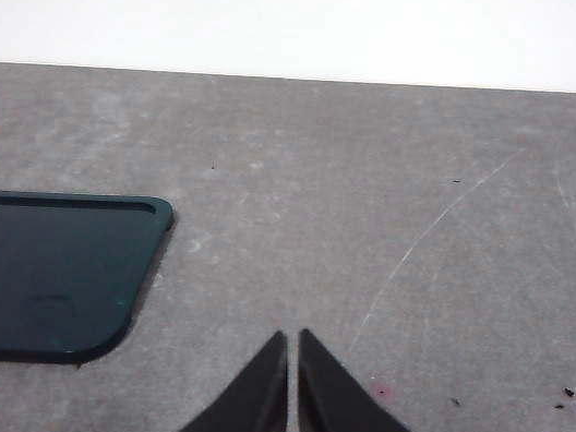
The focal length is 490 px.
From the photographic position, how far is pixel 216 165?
0.461 m

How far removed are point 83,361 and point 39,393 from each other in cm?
2.5

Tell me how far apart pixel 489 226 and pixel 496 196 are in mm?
53

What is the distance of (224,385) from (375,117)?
0.413 metres

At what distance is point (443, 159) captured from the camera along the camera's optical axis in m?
0.491

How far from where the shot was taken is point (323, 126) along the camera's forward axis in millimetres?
552

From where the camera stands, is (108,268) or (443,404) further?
(108,268)

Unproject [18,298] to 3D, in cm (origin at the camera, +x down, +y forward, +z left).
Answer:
(4.9, 29.2, 16.0)

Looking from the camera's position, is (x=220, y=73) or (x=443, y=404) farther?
(x=220, y=73)

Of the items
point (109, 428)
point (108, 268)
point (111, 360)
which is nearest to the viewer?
point (109, 428)

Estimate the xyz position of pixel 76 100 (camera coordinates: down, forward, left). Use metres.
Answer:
(-0.135, 0.587, 0.248)

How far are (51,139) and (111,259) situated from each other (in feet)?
0.747

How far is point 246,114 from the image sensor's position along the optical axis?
57.5 cm

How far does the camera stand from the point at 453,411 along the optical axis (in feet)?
0.789

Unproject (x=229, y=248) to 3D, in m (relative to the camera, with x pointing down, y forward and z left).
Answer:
(0.023, 0.350, 0.042)

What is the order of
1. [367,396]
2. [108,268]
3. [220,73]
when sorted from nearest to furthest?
[367,396] < [108,268] < [220,73]

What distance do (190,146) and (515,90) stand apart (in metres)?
0.469

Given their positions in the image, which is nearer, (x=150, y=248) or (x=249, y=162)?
(x=150, y=248)

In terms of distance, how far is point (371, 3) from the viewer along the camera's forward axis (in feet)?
2.081

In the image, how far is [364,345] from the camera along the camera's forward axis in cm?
27.6

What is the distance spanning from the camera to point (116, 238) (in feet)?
1.144

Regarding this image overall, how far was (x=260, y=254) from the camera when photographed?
0.345 m

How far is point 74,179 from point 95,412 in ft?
0.811
